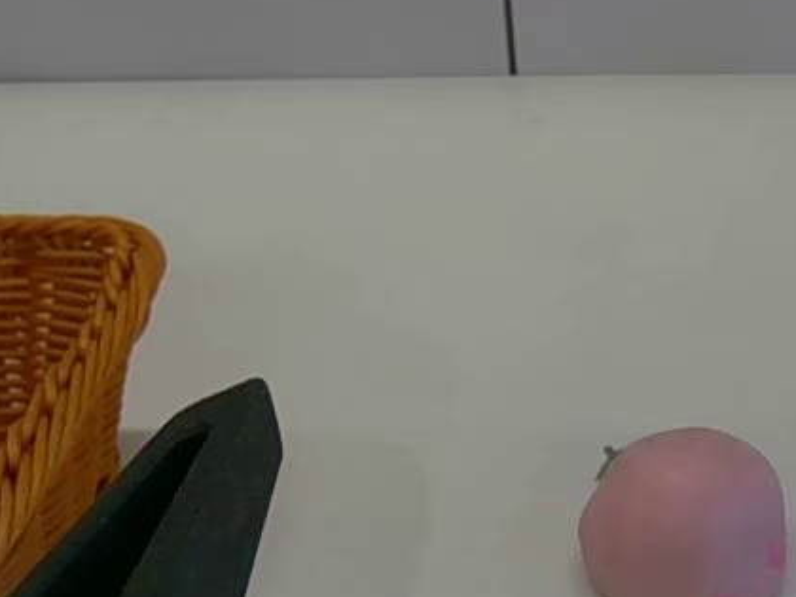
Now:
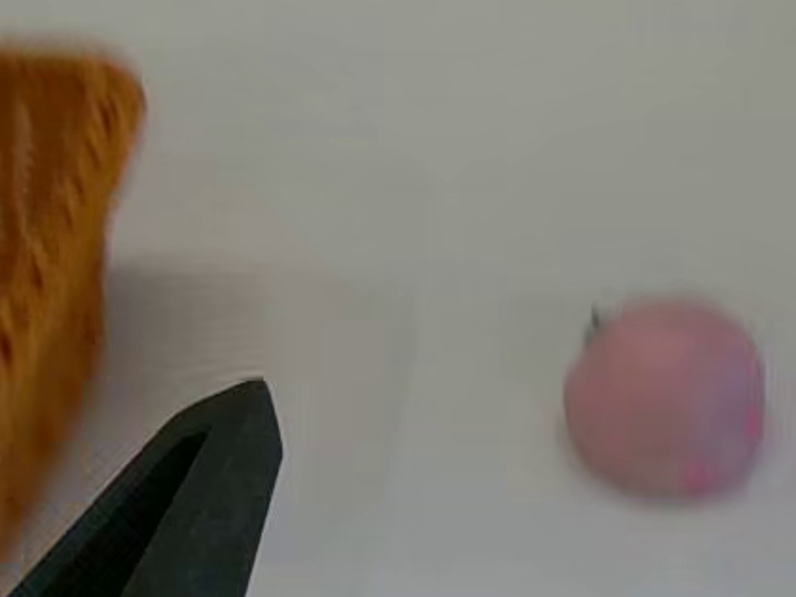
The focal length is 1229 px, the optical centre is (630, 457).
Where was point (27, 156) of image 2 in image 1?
[50, 320]
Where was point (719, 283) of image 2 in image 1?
[734, 426]
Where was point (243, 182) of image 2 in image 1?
[262, 353]
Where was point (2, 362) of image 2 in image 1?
[6, 487]
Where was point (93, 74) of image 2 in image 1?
[115, 234]
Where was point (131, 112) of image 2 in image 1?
[151, 270]
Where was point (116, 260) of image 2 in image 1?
[134, 426]
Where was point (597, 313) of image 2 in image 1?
[612, 451]
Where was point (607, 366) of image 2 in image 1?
[620, 489]
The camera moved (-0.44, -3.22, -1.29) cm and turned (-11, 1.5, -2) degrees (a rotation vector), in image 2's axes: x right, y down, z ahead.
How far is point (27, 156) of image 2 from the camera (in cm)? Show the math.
Match in image 1: (50, 320)
Lens distortion: small
Corrected for the turn = (50, 320) rotated by (11, -1.5, 2) degrees = (-6, 47)
Shift in y = 47 - 156 = -109 px
Pixels from centre = 47 - 457 = -410 px
Depth = (focal length * move down - pixels from centre * move ahead) / shift = (1229 * (-3.22) - (-410) * (-1.29)) / (-109) = (-3957.38 - 528.9) / (-109) = -4486.28 / (-109) = 41.2 cm
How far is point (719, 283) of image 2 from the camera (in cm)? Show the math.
Match in image 1: (734, 426)
Lens distortion: small
Corrected for the turn = (734, 426) rotated by (11, -1.5, 2) degrees = (709, 189)
Shift in y = 189 - 283 = -94 px
Pixels from centre = 189 - 457 = -268 px
Depth = (focal length * move down - pixels from centre * move ahead) / shift = (1229 * (-3.22) - (-268) * (-1.29)) / (-94) = (-3957.38 - 345.72) / (-94) = -4303.1 / (-94) = 45.8 cm
